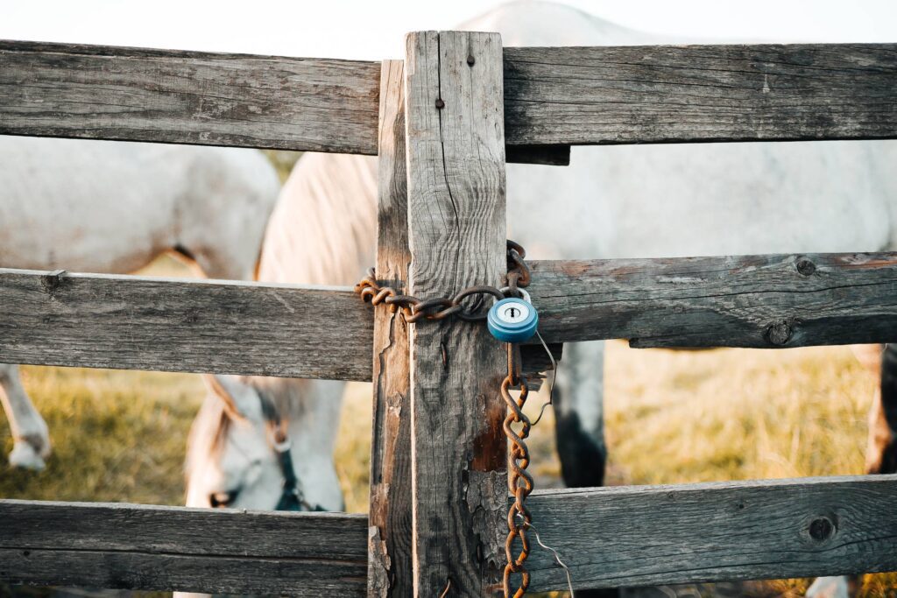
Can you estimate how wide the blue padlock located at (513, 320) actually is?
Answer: 0.050 m.
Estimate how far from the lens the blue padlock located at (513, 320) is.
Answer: 0.891 m.
